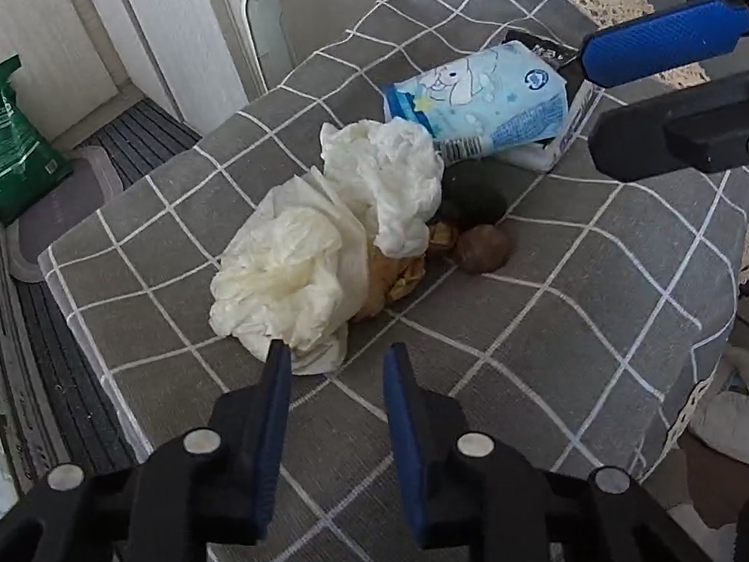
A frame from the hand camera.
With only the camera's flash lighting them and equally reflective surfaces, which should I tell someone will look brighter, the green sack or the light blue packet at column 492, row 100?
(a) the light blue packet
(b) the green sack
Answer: a
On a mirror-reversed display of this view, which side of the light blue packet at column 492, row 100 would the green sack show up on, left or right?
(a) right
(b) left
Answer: a
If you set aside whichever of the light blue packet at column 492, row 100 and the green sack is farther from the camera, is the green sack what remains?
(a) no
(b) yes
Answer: a
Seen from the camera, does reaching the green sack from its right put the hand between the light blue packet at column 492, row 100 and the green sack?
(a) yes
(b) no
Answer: a
